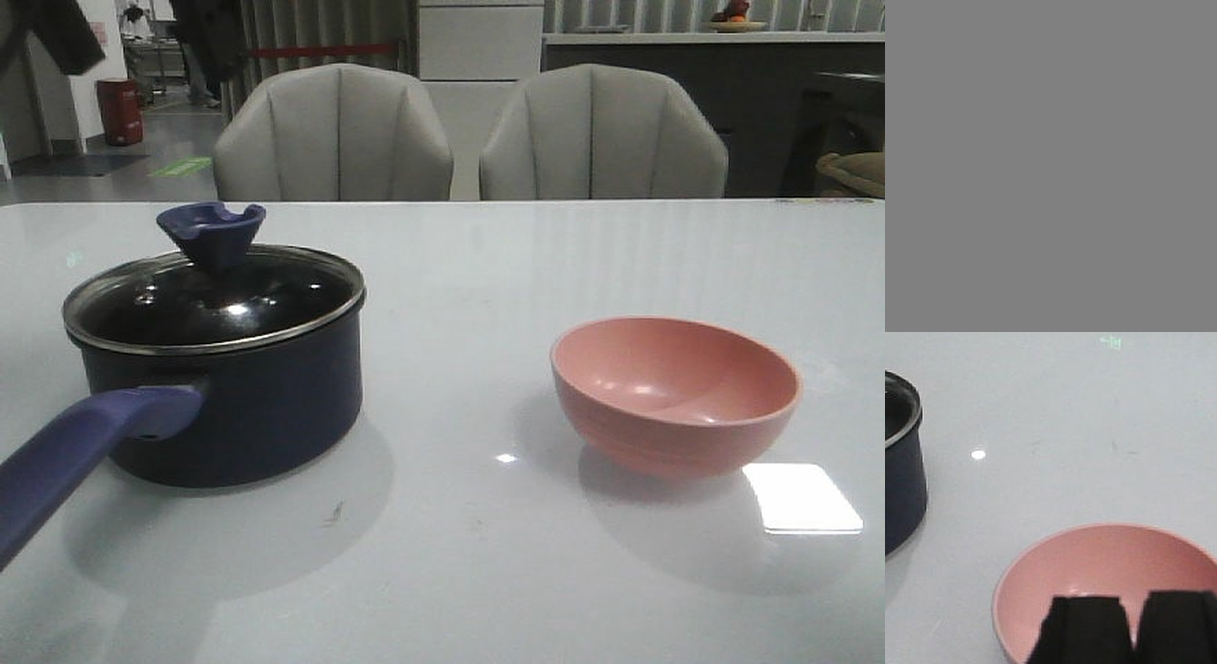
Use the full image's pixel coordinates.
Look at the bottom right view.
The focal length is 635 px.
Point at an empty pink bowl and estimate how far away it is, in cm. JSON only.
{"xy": [1116, 586], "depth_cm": 40.3}
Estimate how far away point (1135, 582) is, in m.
0.40
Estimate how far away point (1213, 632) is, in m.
0.10
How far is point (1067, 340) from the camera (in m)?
0.84
